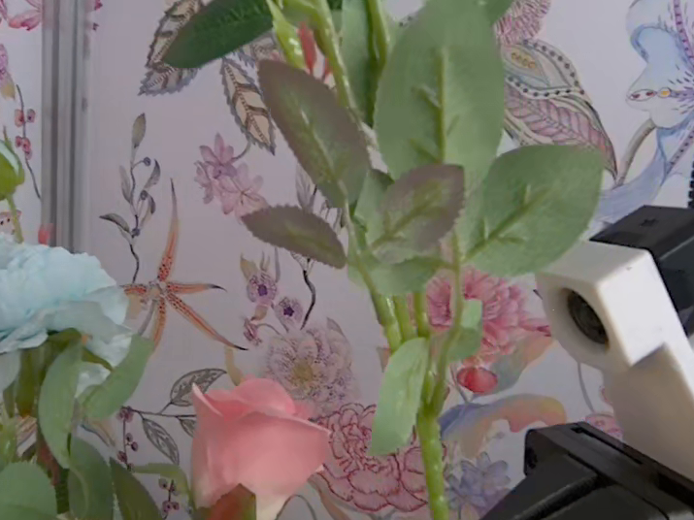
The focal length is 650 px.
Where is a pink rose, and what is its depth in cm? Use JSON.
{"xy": [263, 444], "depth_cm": 24.6}
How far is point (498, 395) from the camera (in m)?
0.679
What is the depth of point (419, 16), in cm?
14.8
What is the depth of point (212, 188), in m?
0.739
